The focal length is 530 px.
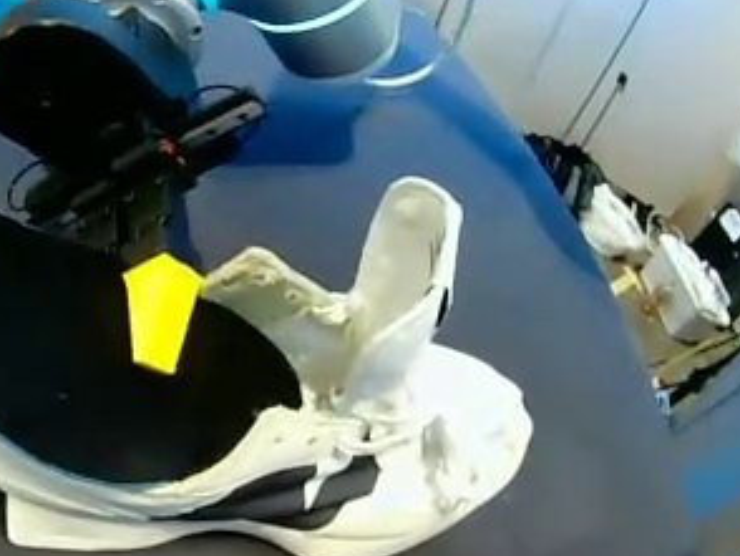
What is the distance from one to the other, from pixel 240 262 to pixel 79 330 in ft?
0.238

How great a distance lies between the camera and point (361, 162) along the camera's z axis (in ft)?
1.617

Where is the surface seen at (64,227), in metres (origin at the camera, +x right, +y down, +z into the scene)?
(-0.137, -0.029, 0.217)

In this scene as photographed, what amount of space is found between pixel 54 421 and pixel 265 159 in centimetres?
34.0

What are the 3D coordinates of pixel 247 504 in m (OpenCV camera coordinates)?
(-0.047, 0.091, 0.196)

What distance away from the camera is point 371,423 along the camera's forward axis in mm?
206

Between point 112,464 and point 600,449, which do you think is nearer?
point 112,464

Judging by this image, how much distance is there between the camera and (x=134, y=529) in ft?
0.674

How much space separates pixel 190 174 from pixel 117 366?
3.75 inches

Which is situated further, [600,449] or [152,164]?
[600,449]

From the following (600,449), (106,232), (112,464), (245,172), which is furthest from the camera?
(245,172)

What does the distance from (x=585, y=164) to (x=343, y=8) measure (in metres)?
2.348

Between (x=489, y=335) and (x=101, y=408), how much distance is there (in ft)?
1.000

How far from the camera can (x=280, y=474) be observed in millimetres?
190

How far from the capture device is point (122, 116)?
8.11 inches

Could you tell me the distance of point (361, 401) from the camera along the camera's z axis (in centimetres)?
20.5

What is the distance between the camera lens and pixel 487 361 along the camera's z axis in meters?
0.380

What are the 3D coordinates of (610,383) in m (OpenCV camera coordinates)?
(0.216, 0.075, 0.431)

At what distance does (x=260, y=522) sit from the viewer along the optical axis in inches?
8.26

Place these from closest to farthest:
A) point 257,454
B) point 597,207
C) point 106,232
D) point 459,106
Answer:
point 257,454 < point 106,232 < point 459,106 < point 597,207

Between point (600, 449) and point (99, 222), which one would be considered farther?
point (600, 449)

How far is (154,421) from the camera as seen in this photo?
6.56 inches

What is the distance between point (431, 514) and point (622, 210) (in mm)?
2436
